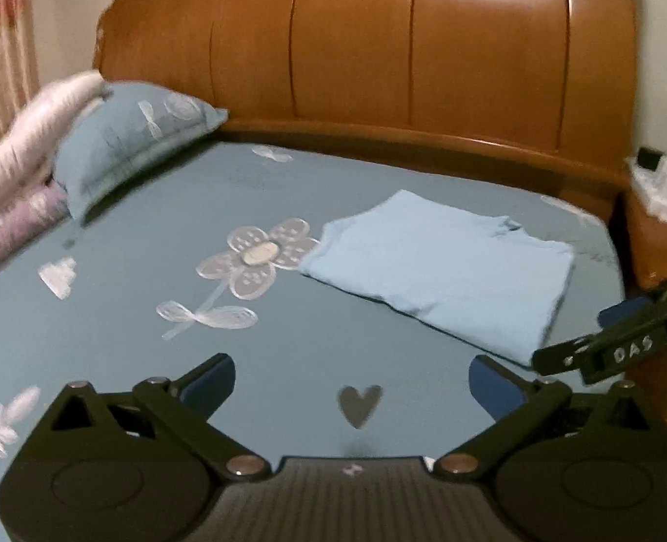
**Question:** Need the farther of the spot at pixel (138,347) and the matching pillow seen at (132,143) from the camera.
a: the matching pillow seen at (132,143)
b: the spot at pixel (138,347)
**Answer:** a

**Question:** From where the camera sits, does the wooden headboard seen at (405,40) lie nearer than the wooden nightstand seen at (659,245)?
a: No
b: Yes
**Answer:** a

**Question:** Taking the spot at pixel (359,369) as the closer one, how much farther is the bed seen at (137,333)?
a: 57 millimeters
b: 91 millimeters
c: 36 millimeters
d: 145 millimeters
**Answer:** a

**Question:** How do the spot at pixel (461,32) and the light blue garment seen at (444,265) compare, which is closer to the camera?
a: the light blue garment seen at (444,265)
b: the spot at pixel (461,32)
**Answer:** a

